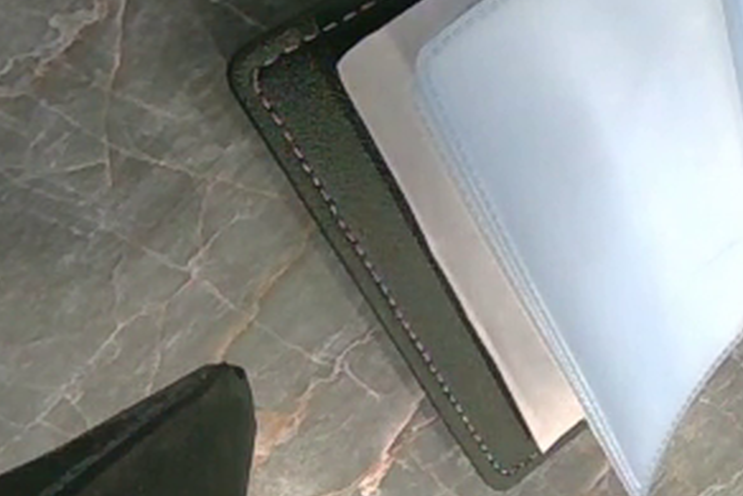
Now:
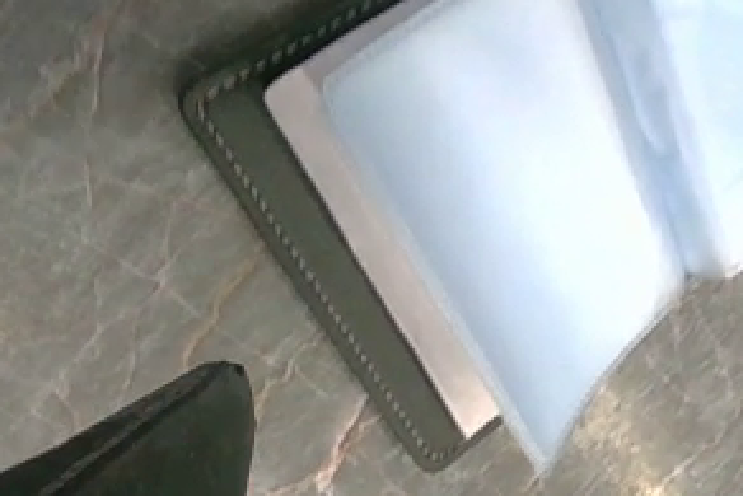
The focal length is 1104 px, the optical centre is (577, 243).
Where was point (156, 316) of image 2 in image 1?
[186, 311]
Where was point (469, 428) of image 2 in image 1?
[546, 437]
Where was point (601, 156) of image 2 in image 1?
[713, 133]
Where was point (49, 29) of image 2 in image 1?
out of view
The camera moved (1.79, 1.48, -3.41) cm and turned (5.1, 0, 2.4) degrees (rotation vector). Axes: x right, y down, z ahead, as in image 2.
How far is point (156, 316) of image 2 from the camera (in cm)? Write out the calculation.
In image 1: (186, 311)
Lens distortion: small
With the camera's turn undone = (186, 311) rotated by (-5.1, 0, -2.4) degrees = (187, 427)
Parallax in y = 427 − 316 = 111 px
Pixels from centre = 427 − 243 = 184 px
Depth = (focal length × move down − pixels from centre × move ahead) ÷ parallax = (1104 × 1.48 − 184 × (-3.41)) ÷ 111 = (1633.92 − (-627.44)) ÷ 111 = 2261.36 ÷ 111 = 20.4 cm
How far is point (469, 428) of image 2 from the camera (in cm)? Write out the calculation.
In image 1: (546, 437)
Lens distortion: small
With the camera's turn undone = (546, 437) rotated by (-5.1, 0, -2.4) degrees = (556, 541)
Parallax in y = 541 − 428 = 113 px
Pixels from centre = 541 − 243 = 298 px
Depth = (focal length × move down − pixels from centre × move ahead) ÷ parallax = (1104 × 1.48 − 298 × (-3.41)) ÷ 113 = (1633.92 − (-1016.18)) ÷ 113 = 2650.1 ÷ 113 = 23.5 cm
